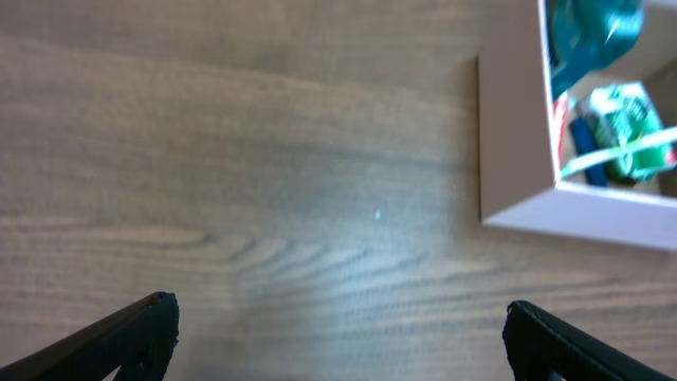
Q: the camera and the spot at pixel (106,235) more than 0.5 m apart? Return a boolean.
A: false
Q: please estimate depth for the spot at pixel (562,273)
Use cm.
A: 29.9 cm
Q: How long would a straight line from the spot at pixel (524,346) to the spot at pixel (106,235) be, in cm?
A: 30.1 cm
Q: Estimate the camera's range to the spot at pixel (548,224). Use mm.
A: 287 mm
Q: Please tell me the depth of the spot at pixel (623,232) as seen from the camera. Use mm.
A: 278 mm
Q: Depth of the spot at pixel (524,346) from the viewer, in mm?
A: 86 mm
